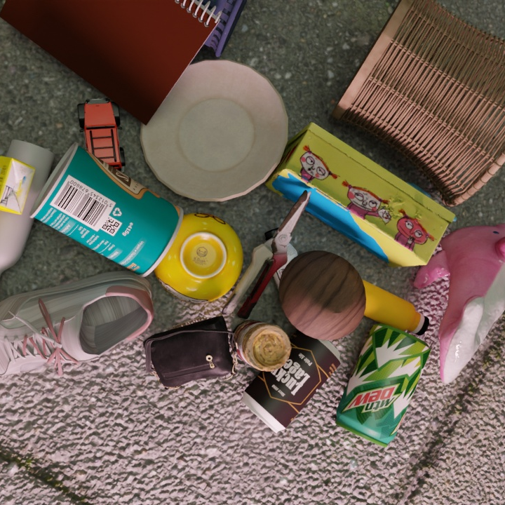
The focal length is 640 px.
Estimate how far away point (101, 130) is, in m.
0.78
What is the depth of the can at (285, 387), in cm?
82.6
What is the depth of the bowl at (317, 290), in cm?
81.0
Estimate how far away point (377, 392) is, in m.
0.81
